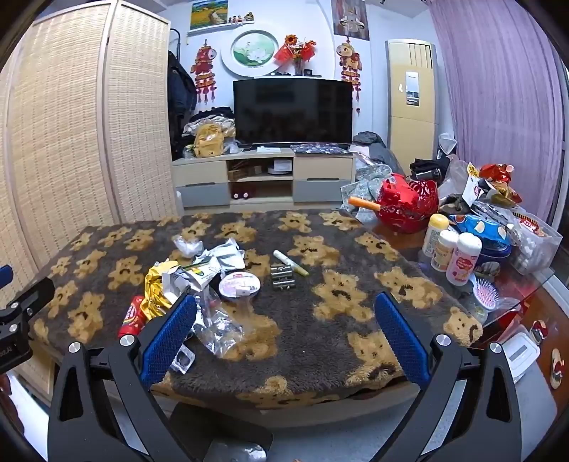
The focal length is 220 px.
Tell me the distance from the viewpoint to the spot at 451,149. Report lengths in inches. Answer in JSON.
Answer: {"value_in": 58.0}
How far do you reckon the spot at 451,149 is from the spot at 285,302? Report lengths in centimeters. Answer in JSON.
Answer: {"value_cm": 211.6}
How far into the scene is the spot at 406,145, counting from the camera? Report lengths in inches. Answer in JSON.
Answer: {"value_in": 63.7}
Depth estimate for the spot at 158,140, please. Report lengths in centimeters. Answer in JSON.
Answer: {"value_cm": 98.1}
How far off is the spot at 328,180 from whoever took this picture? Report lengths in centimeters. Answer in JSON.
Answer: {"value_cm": 165.2}
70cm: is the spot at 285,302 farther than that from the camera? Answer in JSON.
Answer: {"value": false}
